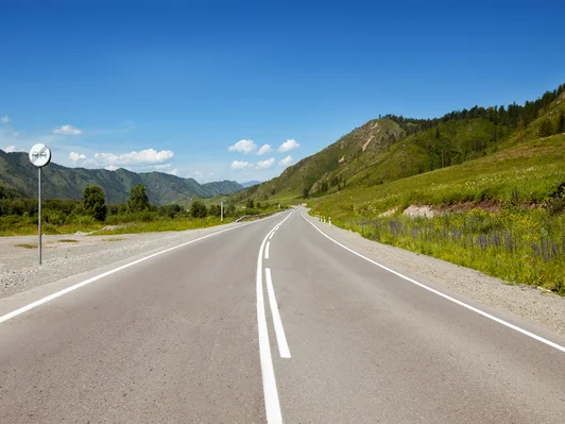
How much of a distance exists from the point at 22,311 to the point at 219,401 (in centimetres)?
447

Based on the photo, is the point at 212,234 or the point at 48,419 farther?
the point at 212,234

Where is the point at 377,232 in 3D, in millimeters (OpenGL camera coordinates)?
(6212, -1335, -24087)

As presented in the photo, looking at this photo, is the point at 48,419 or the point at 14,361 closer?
the point at 48,419

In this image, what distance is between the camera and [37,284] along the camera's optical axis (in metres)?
8.05

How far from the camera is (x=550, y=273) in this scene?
959 centimetres

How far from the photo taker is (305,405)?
3318 mm

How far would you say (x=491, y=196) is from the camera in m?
30.3

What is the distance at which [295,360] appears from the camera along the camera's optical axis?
4.31 meters

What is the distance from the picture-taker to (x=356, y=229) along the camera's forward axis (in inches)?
1184

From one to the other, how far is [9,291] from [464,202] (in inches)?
1325

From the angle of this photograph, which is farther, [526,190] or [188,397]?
[526,190]

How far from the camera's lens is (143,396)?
10.9 ft

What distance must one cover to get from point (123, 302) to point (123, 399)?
12.1 feet

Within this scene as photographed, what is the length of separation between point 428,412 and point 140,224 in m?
39.6

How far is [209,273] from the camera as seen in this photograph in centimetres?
1008

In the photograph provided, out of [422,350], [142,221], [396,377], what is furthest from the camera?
[142,221]

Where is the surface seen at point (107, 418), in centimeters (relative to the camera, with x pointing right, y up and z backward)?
(-146, -172, -297)

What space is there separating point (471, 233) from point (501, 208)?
1285cm

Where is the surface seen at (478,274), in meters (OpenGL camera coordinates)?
(5.73, -1.84, -10.88)

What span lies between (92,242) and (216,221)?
27.7 m

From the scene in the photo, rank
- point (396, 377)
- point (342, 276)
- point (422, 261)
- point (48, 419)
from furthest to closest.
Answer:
point (422, 261), point (342, 276), point (396, 377), point (48, 419)

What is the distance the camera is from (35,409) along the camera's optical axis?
3.05 m
